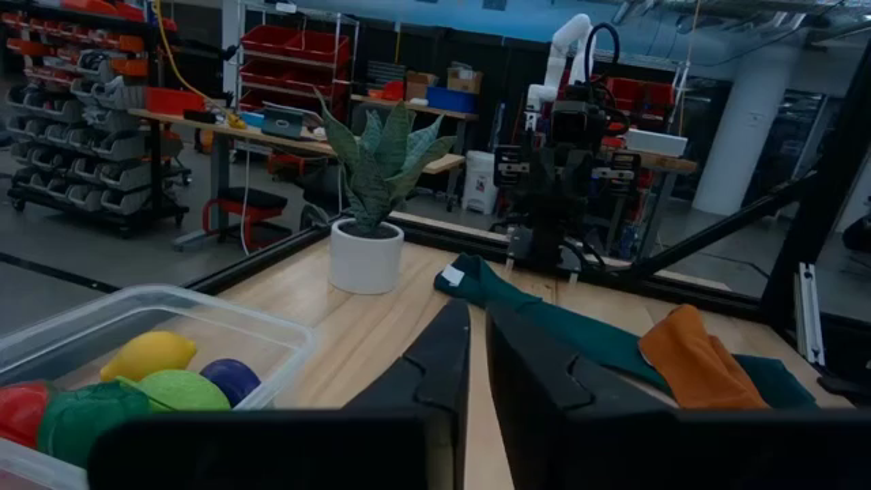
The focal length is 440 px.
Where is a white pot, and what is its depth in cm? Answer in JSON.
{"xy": [364, 257], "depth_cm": 56.2}
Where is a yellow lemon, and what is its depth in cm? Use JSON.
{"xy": [158, 351], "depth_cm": 33.6}
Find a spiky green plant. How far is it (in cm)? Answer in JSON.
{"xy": [385, 158], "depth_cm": 55.1}
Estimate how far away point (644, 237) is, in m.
2.919
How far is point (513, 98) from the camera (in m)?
4.747
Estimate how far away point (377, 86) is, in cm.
497.4
